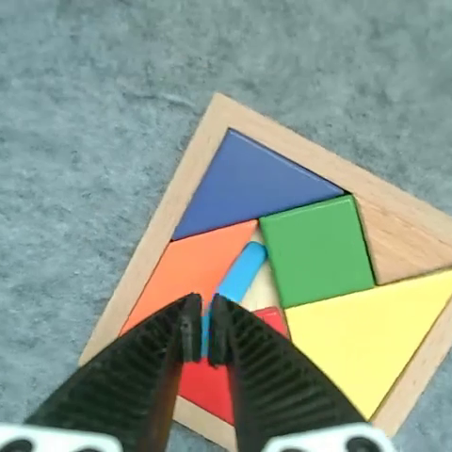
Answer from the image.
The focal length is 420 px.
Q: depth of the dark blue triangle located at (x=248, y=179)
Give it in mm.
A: 160 millimetres.
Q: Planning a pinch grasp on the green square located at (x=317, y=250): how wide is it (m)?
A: 0.036 metres.
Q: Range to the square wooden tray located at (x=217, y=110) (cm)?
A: 16.0 centimetres.
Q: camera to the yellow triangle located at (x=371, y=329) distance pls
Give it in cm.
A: 16.0 centimetres.
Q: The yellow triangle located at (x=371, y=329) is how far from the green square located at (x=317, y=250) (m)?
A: 0.036 metres.
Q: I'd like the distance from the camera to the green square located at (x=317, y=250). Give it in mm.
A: 158 millimetres.
